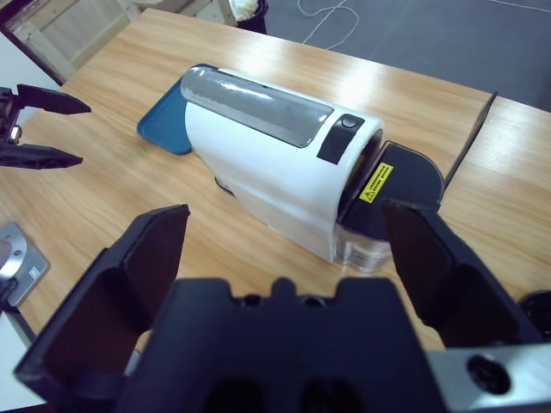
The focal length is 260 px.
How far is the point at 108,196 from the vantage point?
53.1 centimetres

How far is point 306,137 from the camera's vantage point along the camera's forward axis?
0.716 ft

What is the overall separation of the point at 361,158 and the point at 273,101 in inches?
4.09

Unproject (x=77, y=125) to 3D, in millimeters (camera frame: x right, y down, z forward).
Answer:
(-528, -240, 649)

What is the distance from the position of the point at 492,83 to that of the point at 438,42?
0.438 meters

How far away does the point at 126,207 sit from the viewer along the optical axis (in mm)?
511

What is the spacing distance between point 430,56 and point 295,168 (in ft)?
5.977

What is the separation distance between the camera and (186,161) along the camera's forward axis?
53.2 cm

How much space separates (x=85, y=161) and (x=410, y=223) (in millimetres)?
716

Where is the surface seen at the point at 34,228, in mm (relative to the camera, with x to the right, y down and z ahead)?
(-534, 21, 536)

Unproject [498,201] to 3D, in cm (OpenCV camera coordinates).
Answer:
(32.7, -2.5, 38.5)

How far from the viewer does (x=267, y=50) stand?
0.622m

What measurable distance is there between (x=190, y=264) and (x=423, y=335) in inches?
14.10

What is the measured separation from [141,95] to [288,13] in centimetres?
189.8

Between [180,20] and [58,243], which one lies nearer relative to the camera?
[58,243]

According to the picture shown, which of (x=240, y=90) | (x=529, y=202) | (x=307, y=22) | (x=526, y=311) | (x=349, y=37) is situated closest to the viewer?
(x=240, y=90)

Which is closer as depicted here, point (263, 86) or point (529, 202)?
point (263, 86)

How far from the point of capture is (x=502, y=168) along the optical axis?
403 millimetres

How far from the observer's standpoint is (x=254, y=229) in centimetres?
44.1

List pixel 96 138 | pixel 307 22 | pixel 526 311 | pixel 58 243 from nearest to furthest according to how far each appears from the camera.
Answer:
pixel 526 311 → pixel 58 243 → pixel 96 138 → pixel 307 22

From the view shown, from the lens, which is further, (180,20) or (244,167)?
(180,20)

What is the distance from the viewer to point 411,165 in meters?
0.247

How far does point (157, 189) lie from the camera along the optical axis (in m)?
0.515
